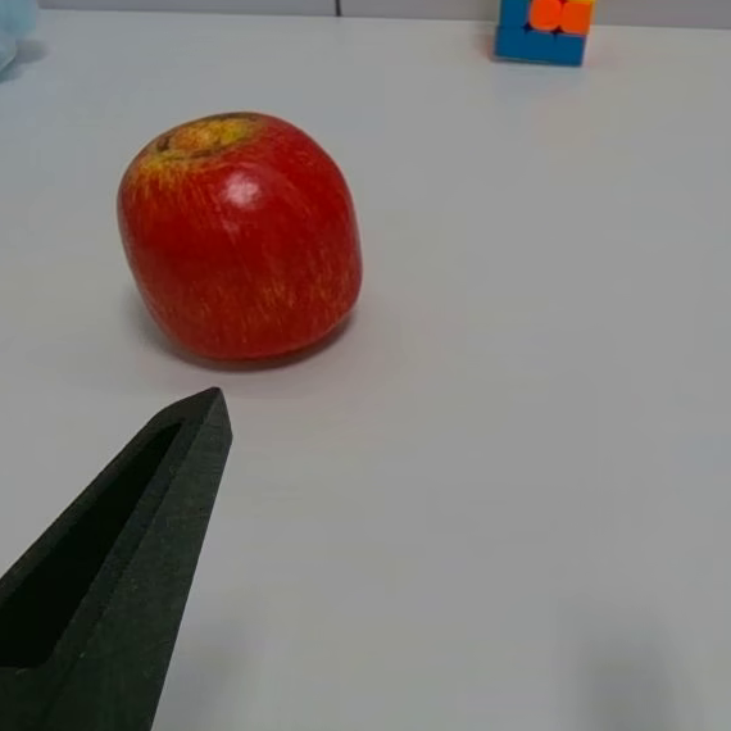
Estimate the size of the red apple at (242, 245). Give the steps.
True span: about 8.1 cm
Endpoints: (215, 116), (268, 363)
Span in the image = sqrt((268 - 215)^2 + (363 - 116)^2) = 253 px
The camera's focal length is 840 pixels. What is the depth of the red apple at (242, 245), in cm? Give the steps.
Depth = focal length * true span / span in the image = 840 * 8.1 / 253 = 26.9 cm
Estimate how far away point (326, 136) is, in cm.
42.5
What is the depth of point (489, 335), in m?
0.30
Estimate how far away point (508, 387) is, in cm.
28.3
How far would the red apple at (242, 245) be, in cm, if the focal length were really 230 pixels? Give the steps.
Depth = focal length * true span / span in the image = 230 * 8.1 / 253 = 7.4 cm
